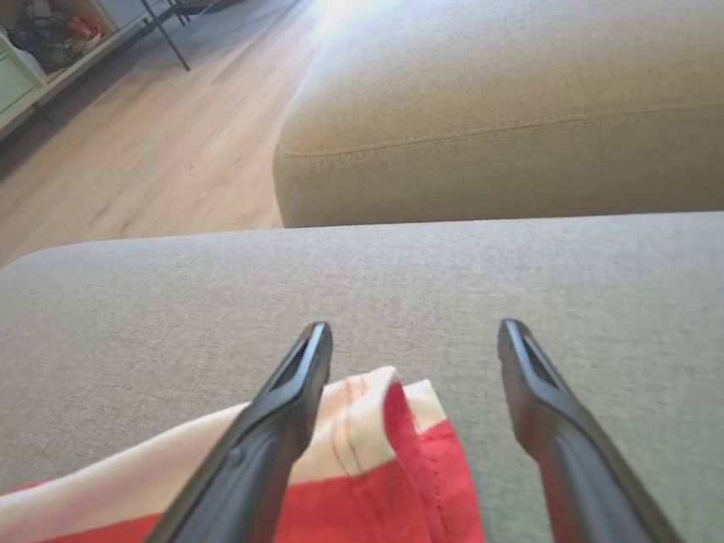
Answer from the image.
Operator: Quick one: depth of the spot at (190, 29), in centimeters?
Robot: about 245.6cm
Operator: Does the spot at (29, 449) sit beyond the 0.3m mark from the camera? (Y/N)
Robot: N
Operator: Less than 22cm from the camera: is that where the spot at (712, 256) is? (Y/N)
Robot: Y
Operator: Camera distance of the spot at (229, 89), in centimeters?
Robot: about 165.9cm
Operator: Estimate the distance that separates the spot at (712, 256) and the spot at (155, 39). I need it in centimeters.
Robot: about 304.9cm
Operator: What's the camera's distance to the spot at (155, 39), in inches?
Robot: about 101.0in
